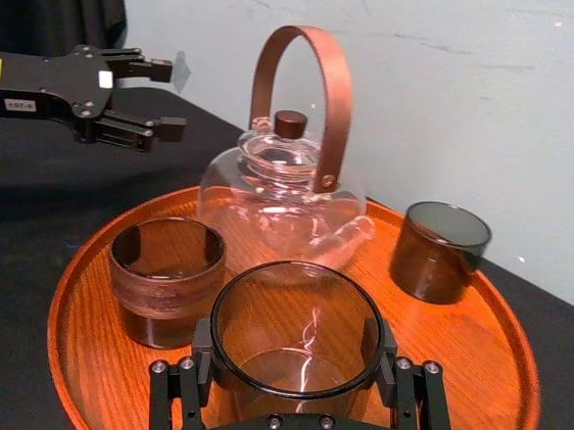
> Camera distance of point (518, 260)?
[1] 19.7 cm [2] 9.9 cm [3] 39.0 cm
[3] 39.0 cm
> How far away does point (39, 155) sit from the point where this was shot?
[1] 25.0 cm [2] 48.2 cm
[2] 48.2 cm
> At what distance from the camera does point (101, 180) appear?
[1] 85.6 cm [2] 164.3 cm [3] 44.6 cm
[3] 44.6 cm
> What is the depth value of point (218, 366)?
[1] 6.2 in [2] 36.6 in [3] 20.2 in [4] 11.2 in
[1] 6.2 in
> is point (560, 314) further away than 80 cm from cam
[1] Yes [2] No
[2] No
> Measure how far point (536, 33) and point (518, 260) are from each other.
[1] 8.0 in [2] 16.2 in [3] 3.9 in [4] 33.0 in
[1] 8.0 in
